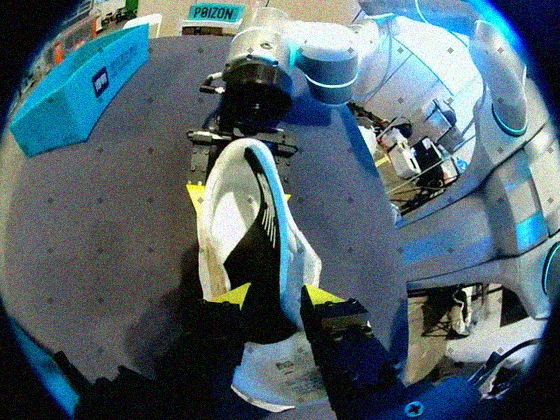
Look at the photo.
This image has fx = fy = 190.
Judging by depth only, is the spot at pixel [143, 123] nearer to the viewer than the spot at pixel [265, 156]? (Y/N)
N
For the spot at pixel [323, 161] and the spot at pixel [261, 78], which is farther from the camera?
The spot at pixel [323, 161] lies farther out.
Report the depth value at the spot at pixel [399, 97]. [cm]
Somewhere near 168.9 centimeters.
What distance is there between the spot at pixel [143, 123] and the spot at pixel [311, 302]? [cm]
36.2 centimeters or so.
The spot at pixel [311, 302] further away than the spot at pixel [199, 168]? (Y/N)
N
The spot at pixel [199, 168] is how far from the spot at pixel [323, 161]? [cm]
Just about 23.5 centimeters.
